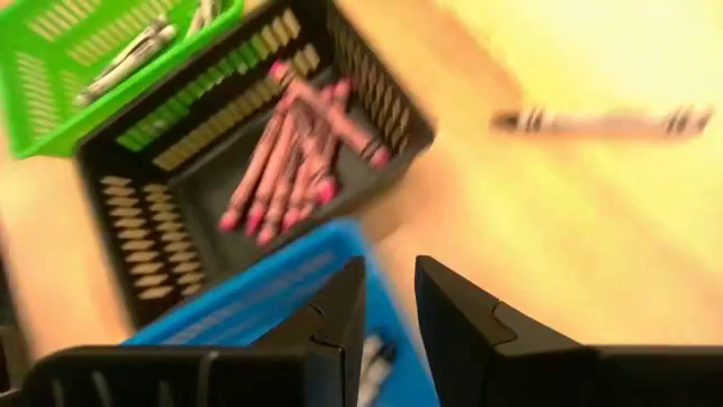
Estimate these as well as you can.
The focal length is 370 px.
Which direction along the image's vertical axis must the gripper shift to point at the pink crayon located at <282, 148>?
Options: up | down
up
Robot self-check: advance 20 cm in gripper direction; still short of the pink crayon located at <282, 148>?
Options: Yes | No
No
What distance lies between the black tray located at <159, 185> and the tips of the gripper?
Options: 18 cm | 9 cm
18 cm
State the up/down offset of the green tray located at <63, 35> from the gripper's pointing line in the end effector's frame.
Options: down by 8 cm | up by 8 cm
up by 8 cm
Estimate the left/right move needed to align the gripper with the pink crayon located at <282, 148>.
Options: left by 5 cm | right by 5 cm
left by 5 cm
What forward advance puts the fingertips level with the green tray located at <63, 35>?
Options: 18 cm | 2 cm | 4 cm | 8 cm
18 cm
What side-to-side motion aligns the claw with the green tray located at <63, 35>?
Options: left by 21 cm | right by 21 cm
left by 21 cm
